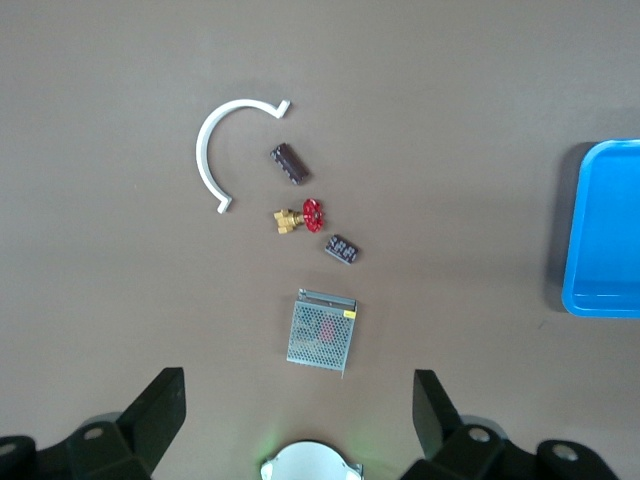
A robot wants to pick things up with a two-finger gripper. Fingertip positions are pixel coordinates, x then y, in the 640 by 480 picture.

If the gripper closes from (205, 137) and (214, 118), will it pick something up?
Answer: No

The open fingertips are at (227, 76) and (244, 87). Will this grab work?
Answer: No

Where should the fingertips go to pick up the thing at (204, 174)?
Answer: [[201, 122], [218, 133]]

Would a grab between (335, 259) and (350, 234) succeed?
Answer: Yes

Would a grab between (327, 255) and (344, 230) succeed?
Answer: Yes

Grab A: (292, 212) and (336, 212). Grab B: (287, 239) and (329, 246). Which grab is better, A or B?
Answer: A

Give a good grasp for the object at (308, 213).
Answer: [[300, 214], [328, 212]]

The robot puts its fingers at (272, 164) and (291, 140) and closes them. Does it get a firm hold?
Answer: Yes

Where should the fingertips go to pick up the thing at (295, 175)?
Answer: [[280, 172], [302, 153]]

